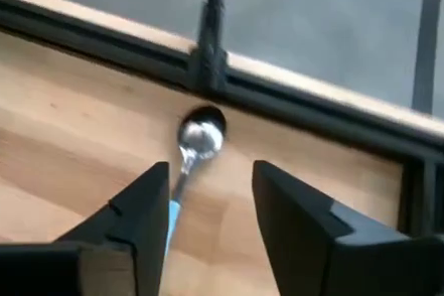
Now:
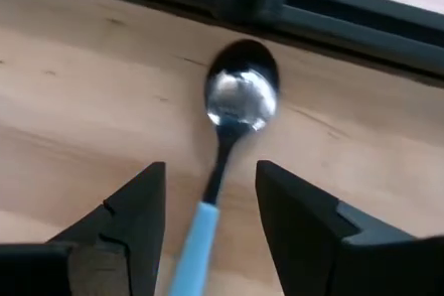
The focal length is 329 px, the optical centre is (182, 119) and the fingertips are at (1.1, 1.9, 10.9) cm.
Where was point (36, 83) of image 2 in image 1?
[76, 120]
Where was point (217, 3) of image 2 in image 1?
[189, 81]
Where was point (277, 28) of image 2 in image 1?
[226, 98]
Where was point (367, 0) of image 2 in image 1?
[282, 86]
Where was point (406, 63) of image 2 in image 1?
[309, 126]
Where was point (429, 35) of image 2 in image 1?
[321, 109]
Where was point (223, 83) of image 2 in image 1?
[190, 128]
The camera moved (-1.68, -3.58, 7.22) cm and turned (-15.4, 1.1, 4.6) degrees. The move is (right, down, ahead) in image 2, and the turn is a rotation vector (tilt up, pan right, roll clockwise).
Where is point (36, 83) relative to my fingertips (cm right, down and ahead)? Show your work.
Match in image 1: (76, 120)
Lens distortion: small
Without the rotation = (76, 120) rotated by (15.4, -1.1, -4.6) degrees = (62, 39)
Shift in y = 39 - 83 = -44 px
Pixels from centre = 39 - 119 = -80 px
Depth = (focal length * move down - pixels from centre * move ahead) / shift = (329 * (-3.58) - (-80) * 7.22) / (-44) = (-1177.82 - (-577.6)) / (-44) = -600.22 / (-44) = 13.6 cm
Right of the camera = (x - centre x) * depth / focal length = (36 - 182) * 13.6 / 329 = -6.0 cm
Down from the camera = (y - centre y) * depth / focal length = (83 - 119) * 13.6 / 329 = -1.5 cm
From the fingertips = (right, down, depth) - fingertips = (-6.0, -1.5, 13.6) - (1.1, 1.9, 10.9) = (-7.1, -3.4, 2.7) cm
Would the fingertips close on that exact spot? no
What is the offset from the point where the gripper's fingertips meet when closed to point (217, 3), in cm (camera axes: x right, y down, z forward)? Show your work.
Match in image 1: (189, 81)
Lens distortion: small
Without the rotation = (189, 81) rotated by (15.4, -1.1, -4.6) degrees = (176, -14)
Shift in x = 176 - 217 = -41 px
Pixels from centre = 176 - 182 = -6 px
Depth = (focal length * move right - pixels from centre * move ahead) / shift = (329 * (-1.68) - (-6) * 7.22) / (-41) = (-552.72 - (-43.32)) / (-41) = -509.4 / (-41) = 12.4 cm
Right of the camera = (x - centre x) * depth / focal length = (217 - 182) * 12.4 / 329 = 1.3 cm
Down from the camera = (y - centre y) * depth / focal length = (3 - 119) * 12.4 / 329 = -4.4 cm
From the fingertips = (right, down, depth) - fingertips = (1.3, -4.4, 12.4) - (1.1, 1.9, 10.9) = (0.2, -6.3, 1.5) cm
Would the fingertips close on that exact spot? no
